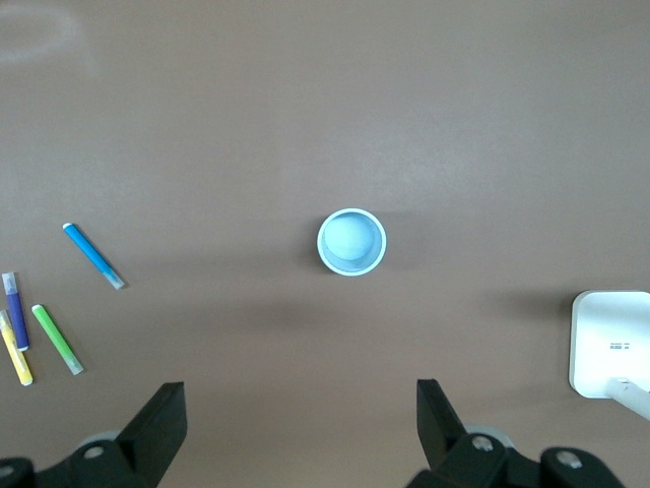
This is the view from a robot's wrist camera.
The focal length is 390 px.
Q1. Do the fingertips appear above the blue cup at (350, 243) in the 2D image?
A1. No.

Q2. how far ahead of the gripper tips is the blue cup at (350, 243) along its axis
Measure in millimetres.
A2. The blue cup at (350, 243): 446 millimetres.

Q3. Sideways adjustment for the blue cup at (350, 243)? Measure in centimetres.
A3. Estimate: 5.1 centimetres right.

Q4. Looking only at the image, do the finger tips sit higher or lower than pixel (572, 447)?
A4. The finger tips are higher in the image.

